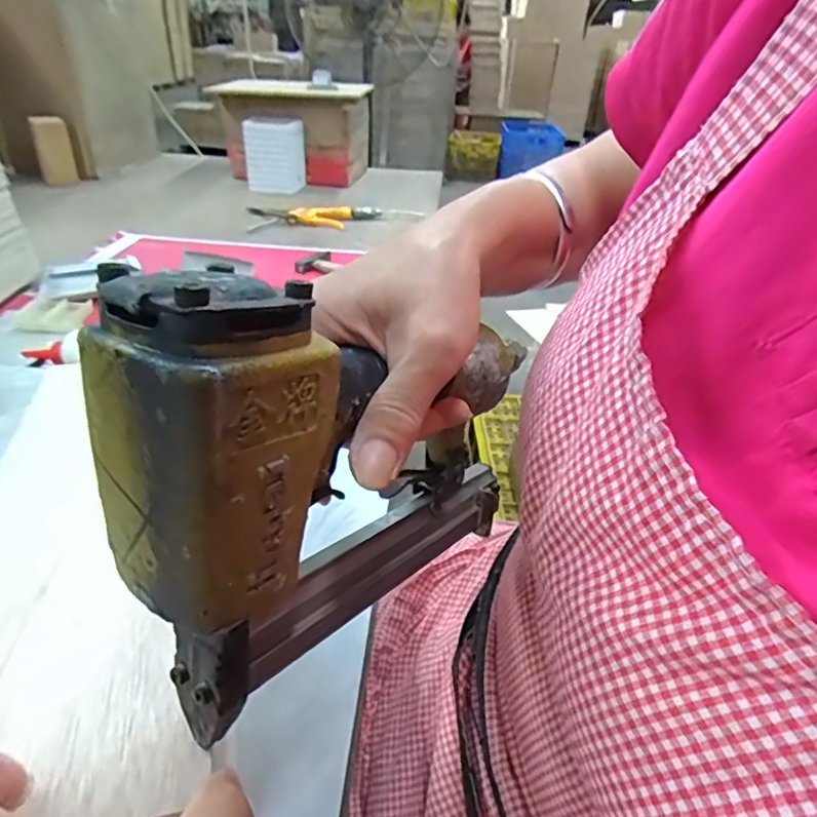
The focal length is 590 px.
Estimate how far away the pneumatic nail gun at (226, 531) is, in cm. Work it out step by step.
Endpoints: (99, 265), (369, 607)
Real span ≈ 17.9 cm
Span in pixels = sqrt((369 - 99)^2 + (607 - 265)^2) = 436 px
Depth = focal length * real span / span in pixels = 590 * 17.9 / 436 = 24.2 cm
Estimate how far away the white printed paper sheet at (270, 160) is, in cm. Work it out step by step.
Endpoints: (274, 117), (274, 193)
Real span ≈ 17.6 cm
Span in pixels = 193 - 117 = 76 px
Depth = focal length * real span / span in pixels = 590 * 17.6 / 76 = 136.6 cm
